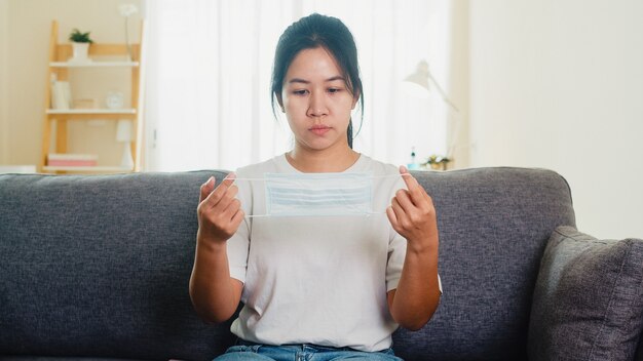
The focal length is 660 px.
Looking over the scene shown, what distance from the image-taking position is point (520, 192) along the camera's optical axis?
4.61ft

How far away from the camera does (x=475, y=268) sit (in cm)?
135

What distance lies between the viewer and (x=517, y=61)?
10.2ft

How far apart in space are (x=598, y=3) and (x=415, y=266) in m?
1.42

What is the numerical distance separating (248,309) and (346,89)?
0.45 meters

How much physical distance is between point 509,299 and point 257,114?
11.7ft

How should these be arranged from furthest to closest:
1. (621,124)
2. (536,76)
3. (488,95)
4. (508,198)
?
1. (488,95)
2. (536,76)
3. (621,124)
4. (508,198)

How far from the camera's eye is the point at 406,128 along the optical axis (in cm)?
461

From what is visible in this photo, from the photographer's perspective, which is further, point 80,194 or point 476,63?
point 476,63

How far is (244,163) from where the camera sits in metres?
4.77

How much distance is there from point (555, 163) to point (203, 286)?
1.81m

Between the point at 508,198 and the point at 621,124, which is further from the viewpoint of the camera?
the point at 621,124

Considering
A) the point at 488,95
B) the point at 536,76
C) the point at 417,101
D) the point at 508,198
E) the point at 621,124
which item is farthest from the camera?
the point at 417,101

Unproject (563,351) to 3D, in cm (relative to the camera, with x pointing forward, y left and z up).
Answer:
(109, -40, -28)

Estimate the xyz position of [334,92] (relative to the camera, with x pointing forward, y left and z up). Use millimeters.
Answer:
(1233, -24, 163)

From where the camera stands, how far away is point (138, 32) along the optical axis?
4988 millimetres

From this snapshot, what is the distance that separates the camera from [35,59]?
5020mm

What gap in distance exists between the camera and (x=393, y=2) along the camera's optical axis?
15.2 ft

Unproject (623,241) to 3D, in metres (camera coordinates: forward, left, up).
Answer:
(1.07, -0.49, -0.10)

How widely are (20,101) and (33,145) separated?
354 millimetres

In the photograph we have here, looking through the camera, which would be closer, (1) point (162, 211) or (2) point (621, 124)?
(1) point (162, 211)

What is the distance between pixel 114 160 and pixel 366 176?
4285 millimetres

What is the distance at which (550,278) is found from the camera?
47.8 inches
